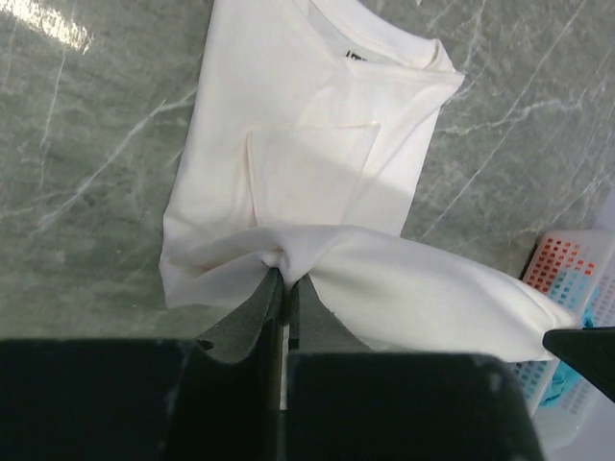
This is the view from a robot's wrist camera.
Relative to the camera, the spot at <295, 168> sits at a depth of 31.0 centimeters.
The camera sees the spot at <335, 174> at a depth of 33.1 centimeters.
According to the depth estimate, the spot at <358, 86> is 32.3 centimeters from the camera.
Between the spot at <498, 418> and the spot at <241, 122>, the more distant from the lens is the spot at <241, 122>.
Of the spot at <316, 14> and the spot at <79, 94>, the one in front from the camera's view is the spot at <79, 94>.
